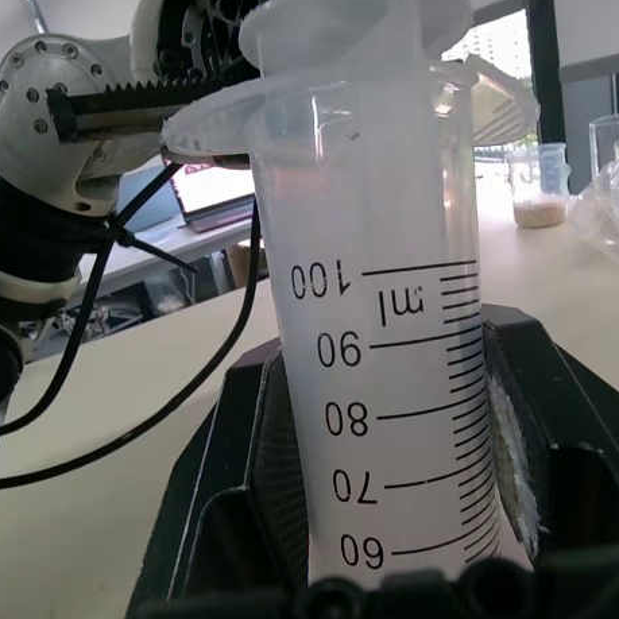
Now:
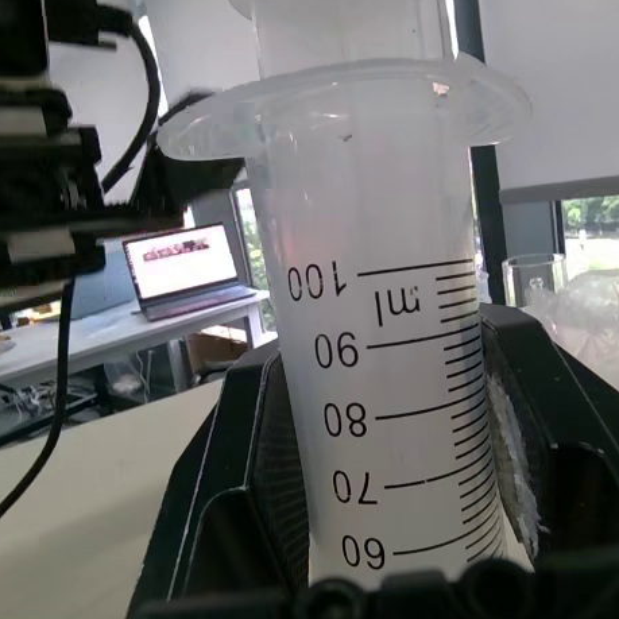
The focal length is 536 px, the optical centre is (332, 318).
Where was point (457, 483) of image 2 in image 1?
moved
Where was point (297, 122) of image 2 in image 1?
moved
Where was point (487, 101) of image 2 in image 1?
moved
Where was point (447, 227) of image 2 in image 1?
moved
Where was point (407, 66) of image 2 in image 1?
moved
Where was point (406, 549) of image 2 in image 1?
moved
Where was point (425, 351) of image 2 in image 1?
moved
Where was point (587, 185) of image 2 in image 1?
out of view
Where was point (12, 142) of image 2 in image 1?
out of view
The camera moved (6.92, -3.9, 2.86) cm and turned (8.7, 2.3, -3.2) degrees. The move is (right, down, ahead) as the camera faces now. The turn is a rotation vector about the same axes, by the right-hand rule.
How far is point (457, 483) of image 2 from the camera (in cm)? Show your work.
Same point in image 1: it moved, so can't triangulate
Depth ~ 7.9 cm
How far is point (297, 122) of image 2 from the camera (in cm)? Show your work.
Same point in image 1: it moved, so can't triangulate
Depth ~ 7.2 cm
